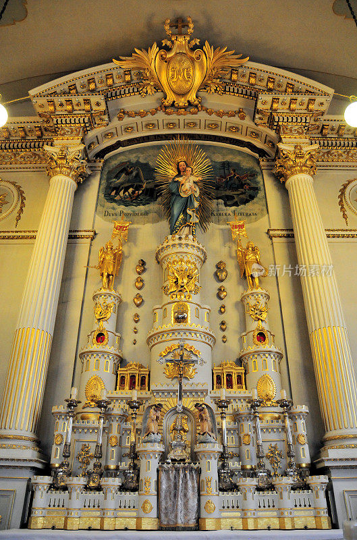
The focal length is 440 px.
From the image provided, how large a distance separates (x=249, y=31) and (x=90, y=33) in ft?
11.4

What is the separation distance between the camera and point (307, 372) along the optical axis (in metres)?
7.60

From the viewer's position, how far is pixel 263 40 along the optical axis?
31.7 feet

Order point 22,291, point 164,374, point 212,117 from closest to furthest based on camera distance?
1. point 164,374
2. point 22,291
3. point 212,117

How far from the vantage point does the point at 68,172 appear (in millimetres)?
8945

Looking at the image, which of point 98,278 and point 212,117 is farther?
point 212,117

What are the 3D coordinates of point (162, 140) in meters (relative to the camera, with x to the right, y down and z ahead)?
(-0.37, -3.11, 10.58)

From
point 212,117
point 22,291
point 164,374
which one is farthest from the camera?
point 212,117

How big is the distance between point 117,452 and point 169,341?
186cm

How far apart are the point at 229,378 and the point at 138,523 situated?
120 inches

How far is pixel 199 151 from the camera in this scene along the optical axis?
10375 mm

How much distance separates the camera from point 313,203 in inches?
335

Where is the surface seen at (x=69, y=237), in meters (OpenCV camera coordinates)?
(-2.25, -0.68, 9.12)

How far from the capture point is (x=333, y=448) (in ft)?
19.7

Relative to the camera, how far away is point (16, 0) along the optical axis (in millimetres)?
8945

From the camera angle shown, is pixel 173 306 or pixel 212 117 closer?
pixel 173 306

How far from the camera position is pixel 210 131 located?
10516 mm

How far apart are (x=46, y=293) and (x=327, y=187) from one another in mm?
6316

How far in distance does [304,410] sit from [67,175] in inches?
246

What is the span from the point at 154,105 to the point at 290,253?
461 cm

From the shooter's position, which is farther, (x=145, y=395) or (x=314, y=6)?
(x=314, y=6)

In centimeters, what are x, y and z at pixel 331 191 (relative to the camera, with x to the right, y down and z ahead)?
(332, -171, 957)

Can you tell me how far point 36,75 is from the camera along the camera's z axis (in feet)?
33.4
